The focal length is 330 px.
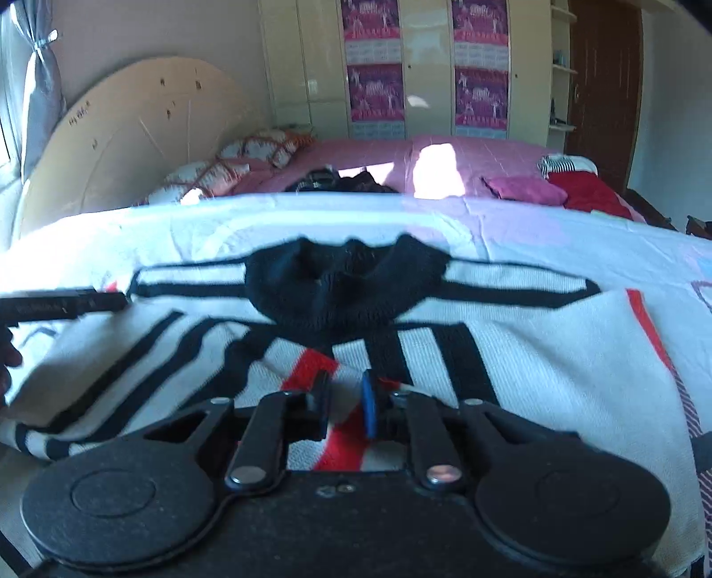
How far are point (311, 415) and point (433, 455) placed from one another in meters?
0.042

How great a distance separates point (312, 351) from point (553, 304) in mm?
161

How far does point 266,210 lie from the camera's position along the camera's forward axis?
35.5cm

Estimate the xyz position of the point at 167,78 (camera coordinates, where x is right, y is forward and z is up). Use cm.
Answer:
(-81.6, 106.2, 100.2)

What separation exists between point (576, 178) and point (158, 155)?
1.690 meters

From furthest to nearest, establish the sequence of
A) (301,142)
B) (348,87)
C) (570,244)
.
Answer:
1. (348,87)
2. (301,142)
3. (570,244)

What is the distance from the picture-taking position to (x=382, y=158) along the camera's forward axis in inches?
57.07

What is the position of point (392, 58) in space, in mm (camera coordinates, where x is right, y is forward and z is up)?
(292, 1818, 1678)

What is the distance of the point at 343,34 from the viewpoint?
1.734 metres

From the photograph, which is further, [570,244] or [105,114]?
[105,114]

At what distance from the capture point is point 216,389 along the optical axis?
15.6 centimetres

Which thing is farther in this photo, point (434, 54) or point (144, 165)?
point (434, 54)

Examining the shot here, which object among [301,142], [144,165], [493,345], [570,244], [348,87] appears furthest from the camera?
[348,87]

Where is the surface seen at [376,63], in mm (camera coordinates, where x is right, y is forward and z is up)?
(180, 1858, 1659)

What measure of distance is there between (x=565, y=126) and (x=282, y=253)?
285.6cm

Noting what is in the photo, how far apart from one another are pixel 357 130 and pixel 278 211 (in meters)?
2.192

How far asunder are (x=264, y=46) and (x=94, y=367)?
258.2 cm

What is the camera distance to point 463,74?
5.894ft

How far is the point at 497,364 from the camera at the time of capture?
15.4 cm

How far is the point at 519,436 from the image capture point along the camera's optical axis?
0.231ft

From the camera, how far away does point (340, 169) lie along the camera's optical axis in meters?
1.374

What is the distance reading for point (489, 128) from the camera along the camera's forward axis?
200.6 cm

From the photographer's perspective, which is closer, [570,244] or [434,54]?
[570,244]
